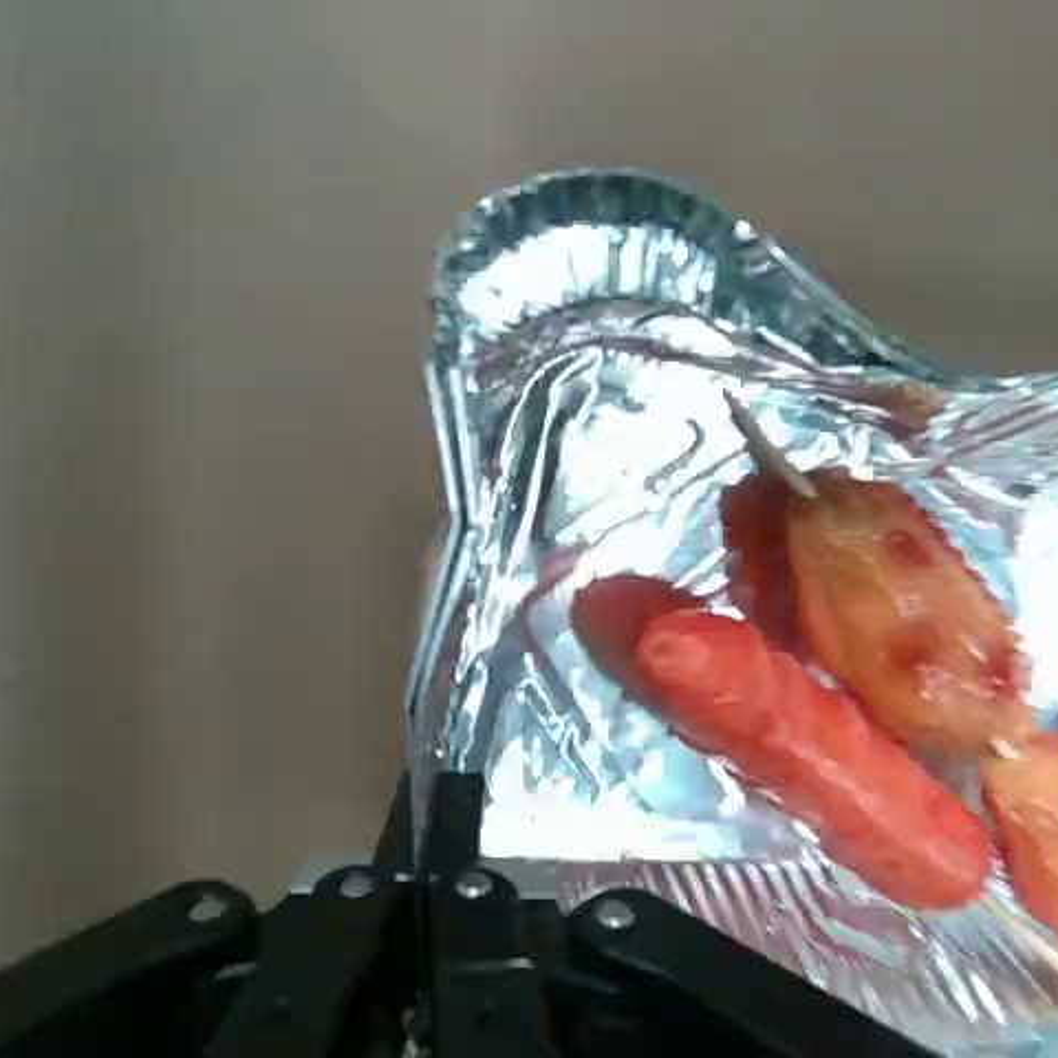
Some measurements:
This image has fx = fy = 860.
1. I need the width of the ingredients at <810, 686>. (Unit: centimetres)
2.4
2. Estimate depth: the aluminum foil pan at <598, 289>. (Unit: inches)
6.6
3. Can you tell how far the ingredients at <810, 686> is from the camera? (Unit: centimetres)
16.0
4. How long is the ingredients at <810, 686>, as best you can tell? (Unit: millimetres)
79
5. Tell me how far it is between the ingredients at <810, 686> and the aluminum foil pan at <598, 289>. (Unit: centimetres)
8.6
